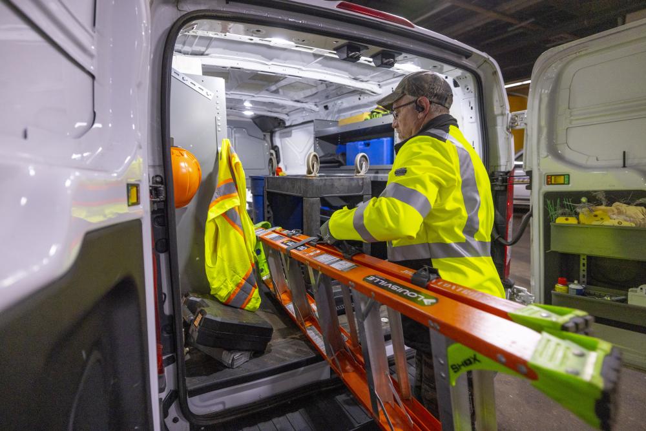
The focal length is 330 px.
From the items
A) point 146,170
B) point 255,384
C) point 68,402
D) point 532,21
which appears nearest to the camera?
point 68,402

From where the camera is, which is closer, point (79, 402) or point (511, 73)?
point (79, 402)

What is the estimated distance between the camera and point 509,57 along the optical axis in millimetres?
6645

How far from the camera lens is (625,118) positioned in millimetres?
2590

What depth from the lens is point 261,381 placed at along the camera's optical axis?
203cm

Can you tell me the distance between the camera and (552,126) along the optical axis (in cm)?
301

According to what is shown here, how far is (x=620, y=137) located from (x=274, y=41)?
2866 mm

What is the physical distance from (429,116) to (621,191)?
6.85 feet

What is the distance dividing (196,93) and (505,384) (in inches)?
136

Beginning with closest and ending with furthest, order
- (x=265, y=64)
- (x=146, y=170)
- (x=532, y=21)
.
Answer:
(x=146, y=170)
(x=265, y=64)
(x=532, y=21)

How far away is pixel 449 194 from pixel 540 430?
177cm

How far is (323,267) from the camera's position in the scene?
172 centimetres

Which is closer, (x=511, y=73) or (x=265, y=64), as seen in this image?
(x=265, y=64)

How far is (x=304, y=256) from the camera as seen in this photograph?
1.92m

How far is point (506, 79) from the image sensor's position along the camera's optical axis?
27.0 ft

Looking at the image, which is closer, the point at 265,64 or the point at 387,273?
the point at 387,273

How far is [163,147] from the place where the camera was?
1503 mm

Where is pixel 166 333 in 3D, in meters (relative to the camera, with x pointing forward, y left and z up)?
(1.61, 0.78, -0.59)

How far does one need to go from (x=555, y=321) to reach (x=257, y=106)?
6410mm

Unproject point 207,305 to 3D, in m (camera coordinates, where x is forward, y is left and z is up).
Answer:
(2.30, 0.82, -0.64)

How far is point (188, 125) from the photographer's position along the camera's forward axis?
2.70 metres

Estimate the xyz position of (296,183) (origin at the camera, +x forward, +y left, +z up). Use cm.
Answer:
(316, 25, 31)

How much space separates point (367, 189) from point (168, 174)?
87.5 inches
